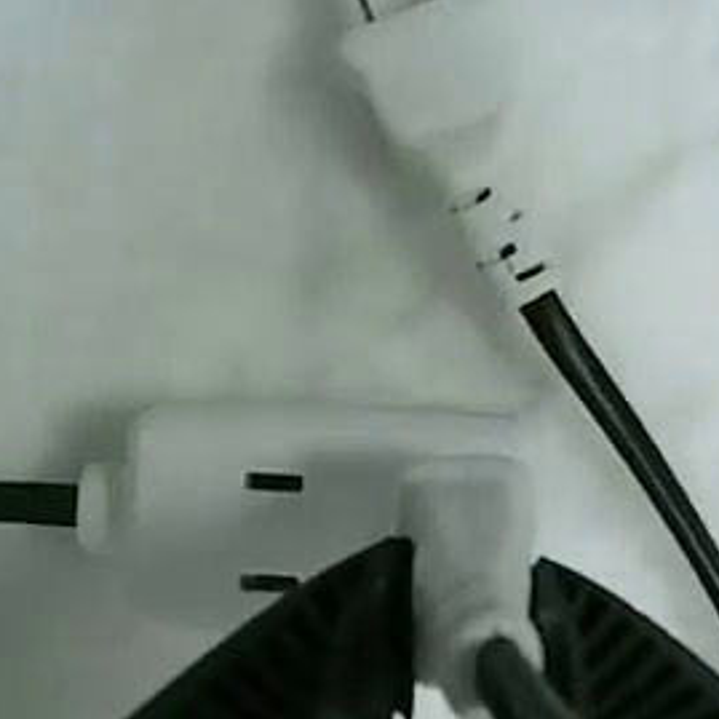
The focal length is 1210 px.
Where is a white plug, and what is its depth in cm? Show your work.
Pixel: (428, 62)
Endpoints: (393, 141), (510, 78)
Size in the image = √((510 - 393)² + (141 - 78)²) = 133 px
Physical size ≈ 1.7 cm
Distance from the camera = focal length × physical size / size in the image = 1210 × 1.7 / 133 = 15.5 cm
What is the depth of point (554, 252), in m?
0.16
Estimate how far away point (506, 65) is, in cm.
15.3
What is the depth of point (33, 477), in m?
0.16
